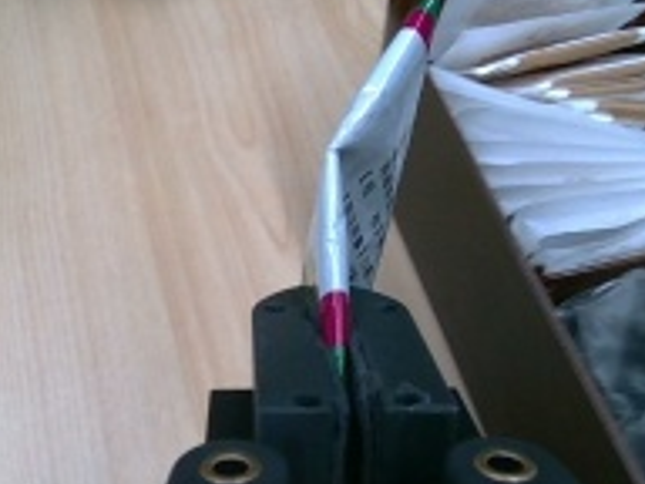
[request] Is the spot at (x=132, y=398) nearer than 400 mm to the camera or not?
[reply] yes
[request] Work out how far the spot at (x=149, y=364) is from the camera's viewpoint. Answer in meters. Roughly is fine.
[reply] about 0.21 m
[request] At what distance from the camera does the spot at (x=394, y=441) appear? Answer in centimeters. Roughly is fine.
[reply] about 8 cm
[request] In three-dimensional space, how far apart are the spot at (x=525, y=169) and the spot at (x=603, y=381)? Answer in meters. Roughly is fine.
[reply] about 0.06 m
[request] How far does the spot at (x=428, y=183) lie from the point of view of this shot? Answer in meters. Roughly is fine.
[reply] about 0.21 m
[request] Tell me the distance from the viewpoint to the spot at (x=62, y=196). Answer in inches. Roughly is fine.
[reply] about 10 in
